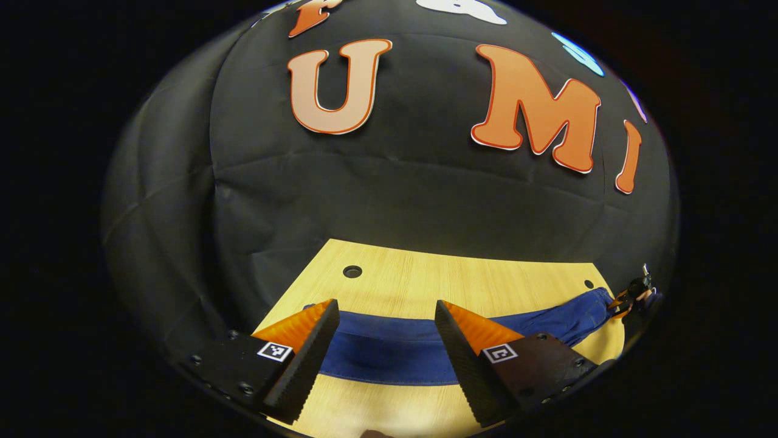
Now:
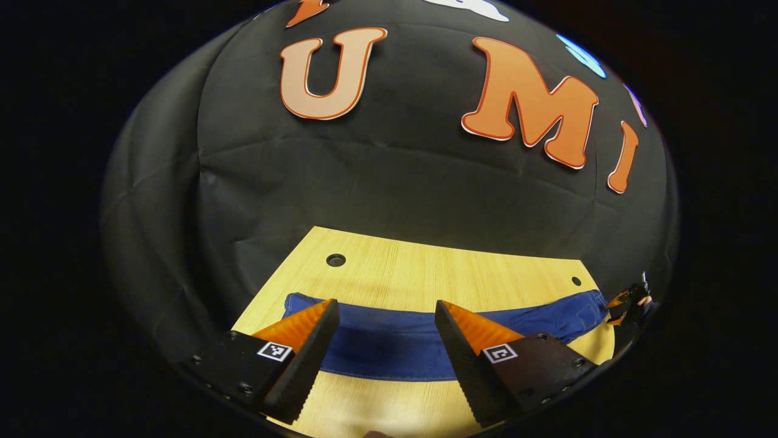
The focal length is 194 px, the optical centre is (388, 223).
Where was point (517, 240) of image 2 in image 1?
[530, 247]
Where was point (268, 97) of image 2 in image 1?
[279, 111]
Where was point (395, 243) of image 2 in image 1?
[410, 254]
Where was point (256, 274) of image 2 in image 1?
[273, 286]
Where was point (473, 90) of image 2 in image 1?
[480, 100]
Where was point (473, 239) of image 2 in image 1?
[486, 248]
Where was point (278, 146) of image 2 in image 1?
[292, 160]
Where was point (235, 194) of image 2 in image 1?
[250, 206]
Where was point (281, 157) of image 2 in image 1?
[295, 171]
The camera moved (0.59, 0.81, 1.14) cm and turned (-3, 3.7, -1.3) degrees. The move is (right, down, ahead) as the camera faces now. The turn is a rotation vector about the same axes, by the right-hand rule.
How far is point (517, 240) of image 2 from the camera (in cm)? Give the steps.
Match in image 1: (530, 247)
Lens distortion: too large to triangulate
Depth by eye: about 54.0 cm
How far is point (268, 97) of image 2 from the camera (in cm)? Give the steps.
Match in image 1: (279, 111)
Lens distortion: too large to triangulate
Depth by eye: about 34.0 cm
